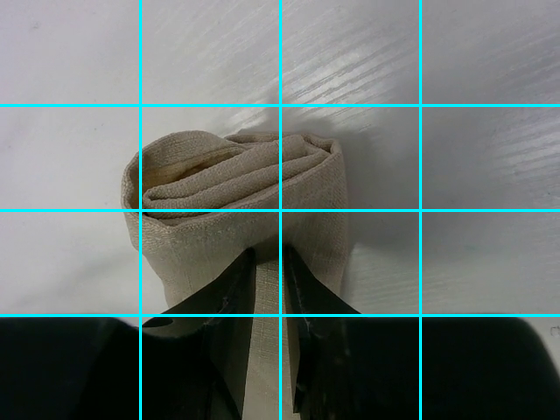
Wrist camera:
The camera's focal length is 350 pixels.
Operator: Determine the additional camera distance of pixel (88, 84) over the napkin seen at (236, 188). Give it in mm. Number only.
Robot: 42
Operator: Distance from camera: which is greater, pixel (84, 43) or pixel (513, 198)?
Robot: pixel (84, 43)
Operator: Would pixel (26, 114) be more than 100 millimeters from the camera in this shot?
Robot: yes
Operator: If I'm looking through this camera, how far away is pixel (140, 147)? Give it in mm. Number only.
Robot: 176
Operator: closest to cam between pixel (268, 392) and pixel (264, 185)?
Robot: pixel (264, 185)
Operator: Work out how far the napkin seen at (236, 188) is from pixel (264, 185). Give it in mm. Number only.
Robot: 11
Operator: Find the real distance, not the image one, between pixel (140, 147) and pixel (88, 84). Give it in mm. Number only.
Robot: 41
